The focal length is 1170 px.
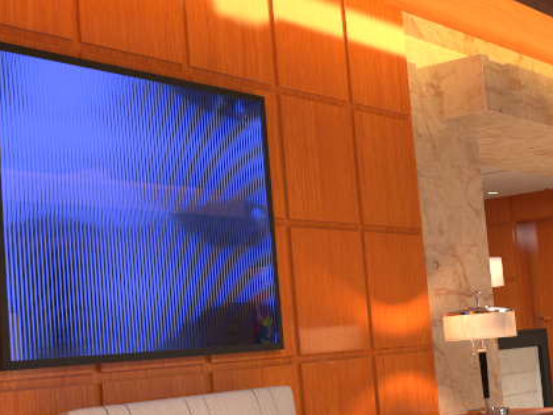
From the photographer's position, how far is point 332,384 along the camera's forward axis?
6.99 m

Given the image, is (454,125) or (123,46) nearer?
(123,46)

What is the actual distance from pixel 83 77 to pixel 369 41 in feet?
9.19

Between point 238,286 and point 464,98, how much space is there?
3.03 meters

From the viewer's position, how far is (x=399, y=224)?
25.8 feet

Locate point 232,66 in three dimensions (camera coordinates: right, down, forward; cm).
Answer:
(-25, -80, 663)

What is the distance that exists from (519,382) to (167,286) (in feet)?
25.1

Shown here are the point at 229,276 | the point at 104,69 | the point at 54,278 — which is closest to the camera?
the point at 54,278

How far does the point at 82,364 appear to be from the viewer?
210 inches

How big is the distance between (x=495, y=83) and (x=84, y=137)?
159 inches

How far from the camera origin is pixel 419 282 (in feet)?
26.2

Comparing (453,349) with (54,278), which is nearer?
(54,278)

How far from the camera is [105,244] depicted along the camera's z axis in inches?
219

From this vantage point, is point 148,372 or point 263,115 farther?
point 263,115

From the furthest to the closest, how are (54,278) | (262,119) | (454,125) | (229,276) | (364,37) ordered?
1. (454,125)
2. (364,37)
3. (262,119)
4. (229,276)
5. (54,278)

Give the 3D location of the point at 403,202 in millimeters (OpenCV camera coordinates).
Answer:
(868, -36, 7953)

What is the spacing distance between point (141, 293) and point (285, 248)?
4.28 ft

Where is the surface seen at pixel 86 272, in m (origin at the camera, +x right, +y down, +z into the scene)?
(-0.89, 0.30, 5.44)

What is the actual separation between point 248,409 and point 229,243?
0.93 metres

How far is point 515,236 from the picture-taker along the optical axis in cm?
1640

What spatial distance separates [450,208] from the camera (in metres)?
8.58

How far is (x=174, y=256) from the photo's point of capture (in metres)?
5.94

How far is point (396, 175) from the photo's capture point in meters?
7.93
